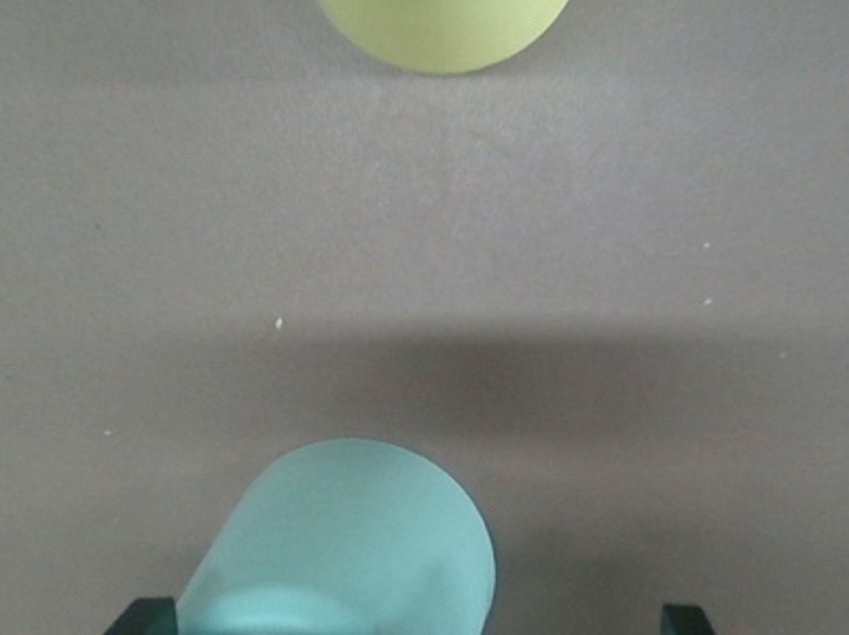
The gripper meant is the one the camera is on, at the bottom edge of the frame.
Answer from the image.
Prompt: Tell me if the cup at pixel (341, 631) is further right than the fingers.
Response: no

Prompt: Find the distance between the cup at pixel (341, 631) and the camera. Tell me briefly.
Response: About 14.5 cm from the camera.

